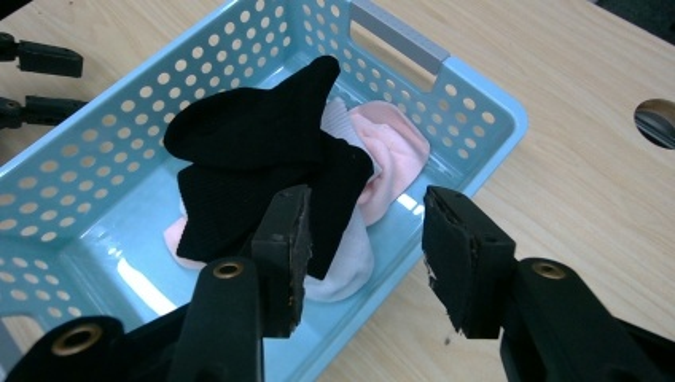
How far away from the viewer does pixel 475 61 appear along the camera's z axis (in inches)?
12.50

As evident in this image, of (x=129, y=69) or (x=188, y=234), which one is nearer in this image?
(x=188, y=234)

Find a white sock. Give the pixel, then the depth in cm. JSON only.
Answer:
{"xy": [352, 266], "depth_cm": 22.7}

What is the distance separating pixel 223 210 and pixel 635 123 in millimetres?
347

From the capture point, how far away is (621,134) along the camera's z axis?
28.7 centimetres

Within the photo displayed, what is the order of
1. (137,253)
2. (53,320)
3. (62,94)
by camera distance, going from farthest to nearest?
(62,94) > (137,253) > (53,320)

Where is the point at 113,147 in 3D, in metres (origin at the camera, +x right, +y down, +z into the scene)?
(-0.156, -0.030, 0.240)

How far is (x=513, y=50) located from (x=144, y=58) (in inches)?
13.81

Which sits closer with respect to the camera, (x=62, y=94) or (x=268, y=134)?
(x=268, y=134)

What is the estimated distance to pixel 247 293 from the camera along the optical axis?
0.062m

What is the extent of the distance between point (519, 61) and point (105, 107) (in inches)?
13.23

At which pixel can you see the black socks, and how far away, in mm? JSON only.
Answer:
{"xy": [253, 150], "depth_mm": 240}

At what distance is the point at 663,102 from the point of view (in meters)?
0.301

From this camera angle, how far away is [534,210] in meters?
0.267

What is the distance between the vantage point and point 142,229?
0.878 feet

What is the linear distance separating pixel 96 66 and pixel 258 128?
209 mm

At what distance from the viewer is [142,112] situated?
0.240 m

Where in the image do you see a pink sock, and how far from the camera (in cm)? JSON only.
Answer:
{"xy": [394, 156], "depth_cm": 26.9}

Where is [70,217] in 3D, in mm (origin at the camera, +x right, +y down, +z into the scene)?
(-194, 20, 250)

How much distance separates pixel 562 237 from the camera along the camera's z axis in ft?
0.850
